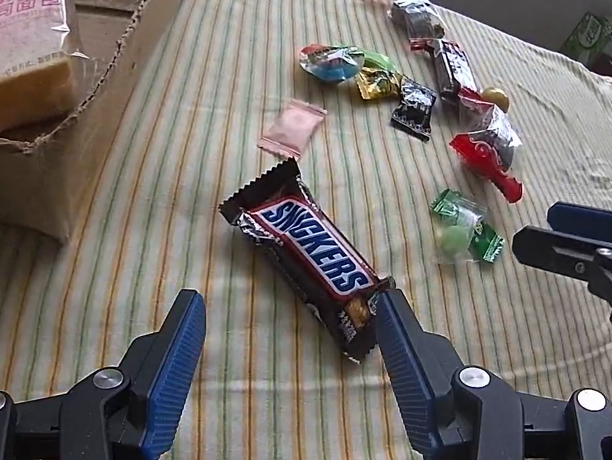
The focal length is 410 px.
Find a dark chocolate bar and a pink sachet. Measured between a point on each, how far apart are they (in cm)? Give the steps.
Dark chocolate bar: at (274, 210), depth ≈ 17.5 cm
Pink sachet: at (296, 123), depth ≈ 22.4 cm
Difference across the image ≈ 4.7 cm
Depth difference = 22.4 - 17.5 = 4.9 cm
Total distance = √(difference across the image² + depth difference²) = √(4.7² + 4.9²) = 6.8 cm
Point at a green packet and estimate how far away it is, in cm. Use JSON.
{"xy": [464, 235], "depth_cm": 20.0}
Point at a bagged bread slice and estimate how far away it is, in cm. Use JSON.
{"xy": [6, 60], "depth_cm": 14.7}
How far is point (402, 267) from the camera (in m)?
0.191
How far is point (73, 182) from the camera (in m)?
0.133
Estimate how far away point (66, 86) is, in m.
0.163
